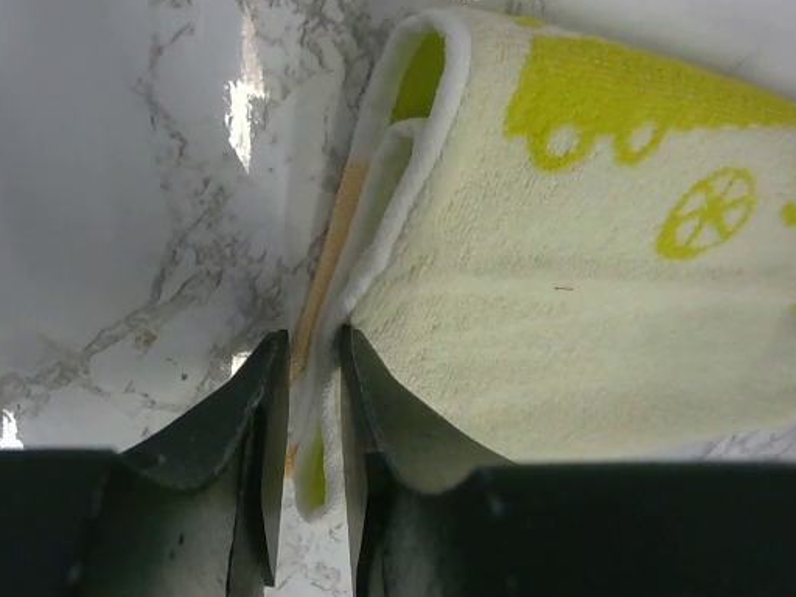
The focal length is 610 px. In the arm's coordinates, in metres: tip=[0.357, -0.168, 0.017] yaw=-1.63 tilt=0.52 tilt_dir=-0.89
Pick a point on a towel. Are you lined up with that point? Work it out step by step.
Towel: pixel (566, 247)
Where the gripper would land: (311, 346)
Offset right in the picture ≈ 0.064 m
Offset up in the picture ≈ 0.020 m
Picture right, in the arm's axes = (cos(yaw), sin(yaw)) = (cos(-1.63), sin(-1.63)) = (-0.059, -0.998)
Picture up, in the arm's axes = (-sin(yaw), cos(yaw)) = (0.998, -0.059)
Move = offset right × picture right + offset up × picture up = 0.064 × (-0.059, -0.998) + 0.020 × (0.998, -0.059) = (0.016, -0.065) m
Target = tip + move = (0.357, -0.168) + (0.016, -0.065) = (0.373, -0.233) m
Length of the move = √(0.016² + (-0.065)²) = 0.067 m
Lined up (within 0.02 m)? 0.067 ≥ 0.02, so no
